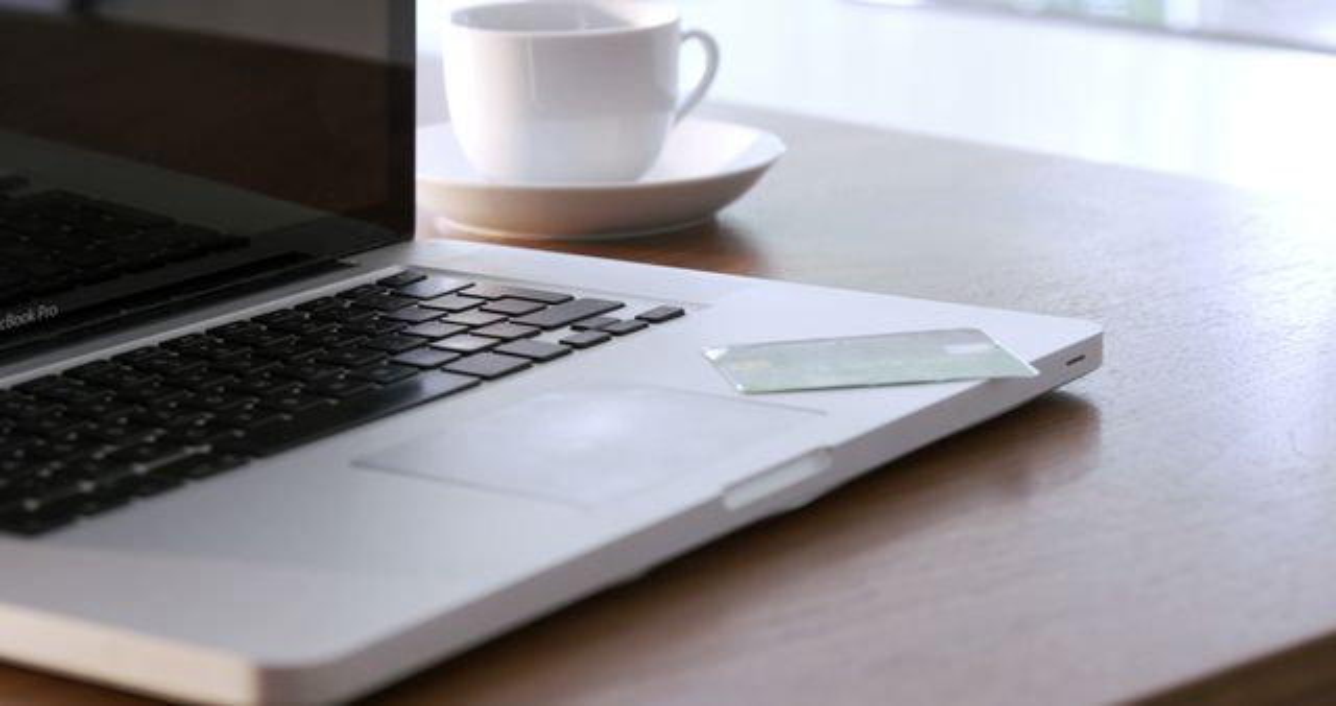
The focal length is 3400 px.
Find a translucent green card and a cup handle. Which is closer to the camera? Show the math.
Translucent green card: pixel (867, 362), depth ≈ 95.8 cm
Cup handle: pixel (704, 76), depth ≈ 133.6 cm
Compare the depths: 95.8 < 133.6
Closer: translucent green card
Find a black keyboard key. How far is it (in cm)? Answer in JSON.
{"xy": [349, 412], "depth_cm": 91.6}
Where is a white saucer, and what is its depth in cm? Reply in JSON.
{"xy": [598, 207], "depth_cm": 120.9}
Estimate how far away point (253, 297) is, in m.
1.037
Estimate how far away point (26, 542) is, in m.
0.821
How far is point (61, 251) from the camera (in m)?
0.983
